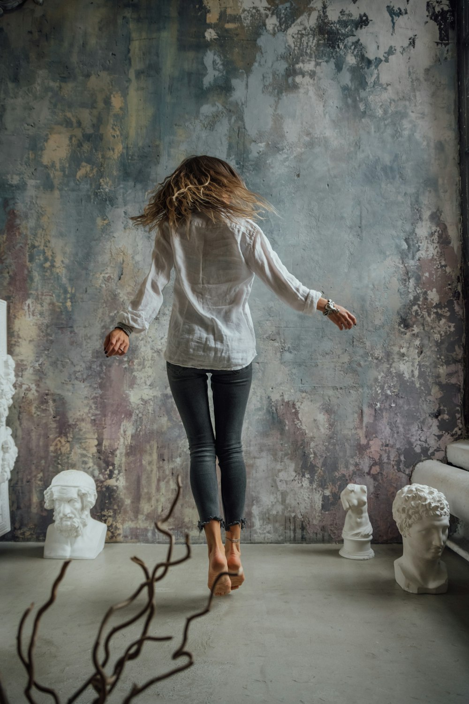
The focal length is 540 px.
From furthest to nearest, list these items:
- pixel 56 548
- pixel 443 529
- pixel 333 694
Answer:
pixel 56 548 → pixel 443 529 → pixel 333 694

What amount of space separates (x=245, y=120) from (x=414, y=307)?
1432mm

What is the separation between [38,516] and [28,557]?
288 millimetres

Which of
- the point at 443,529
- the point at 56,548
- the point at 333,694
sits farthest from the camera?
the point at 56,548

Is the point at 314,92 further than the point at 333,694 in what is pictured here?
Yes

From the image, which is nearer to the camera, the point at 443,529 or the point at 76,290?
the point at 443,529

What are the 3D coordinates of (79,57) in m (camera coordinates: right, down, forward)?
(-0.89, -1.69, 3.13)

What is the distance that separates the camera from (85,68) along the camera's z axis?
313 centimetres

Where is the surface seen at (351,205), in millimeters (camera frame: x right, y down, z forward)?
(668, -839, 3115)

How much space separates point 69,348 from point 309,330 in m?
1.37

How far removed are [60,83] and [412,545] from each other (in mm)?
3057

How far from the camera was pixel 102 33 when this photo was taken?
3.13 metres

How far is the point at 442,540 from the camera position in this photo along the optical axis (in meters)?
2.25

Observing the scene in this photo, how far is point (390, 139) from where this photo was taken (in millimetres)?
3121

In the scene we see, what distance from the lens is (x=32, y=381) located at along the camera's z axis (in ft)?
10.1

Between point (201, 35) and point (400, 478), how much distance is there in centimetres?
276

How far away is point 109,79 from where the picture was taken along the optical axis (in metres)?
3.12

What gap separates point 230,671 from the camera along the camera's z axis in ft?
5.44

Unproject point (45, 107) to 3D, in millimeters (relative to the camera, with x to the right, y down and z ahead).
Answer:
(-1087, -1404, 3123)

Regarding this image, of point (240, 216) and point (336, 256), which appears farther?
point (336, 256)

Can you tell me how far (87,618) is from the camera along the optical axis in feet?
6.73

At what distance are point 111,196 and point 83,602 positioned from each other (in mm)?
2103

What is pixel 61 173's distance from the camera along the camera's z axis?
3.10 m
